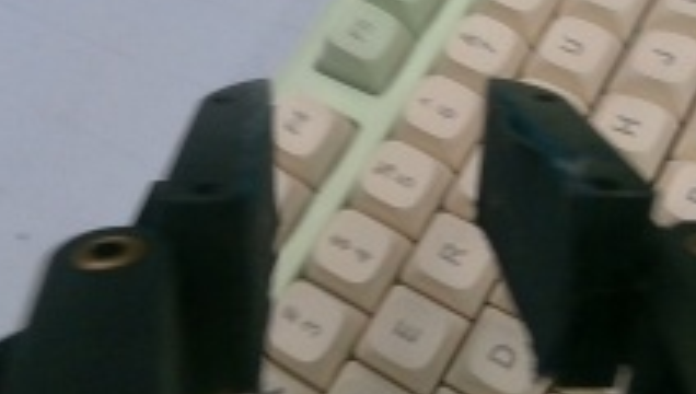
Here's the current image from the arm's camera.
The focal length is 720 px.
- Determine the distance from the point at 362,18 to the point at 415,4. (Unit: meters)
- Looks like 0.013 m.
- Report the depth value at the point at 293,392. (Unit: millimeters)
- It's 142 mm away.
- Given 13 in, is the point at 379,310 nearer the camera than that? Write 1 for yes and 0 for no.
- 1
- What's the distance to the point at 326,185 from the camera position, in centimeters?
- 16.5 cm.
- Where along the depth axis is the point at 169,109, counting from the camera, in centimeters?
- Maybe 22.8 cm.
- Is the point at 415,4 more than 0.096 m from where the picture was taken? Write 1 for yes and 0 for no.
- 1
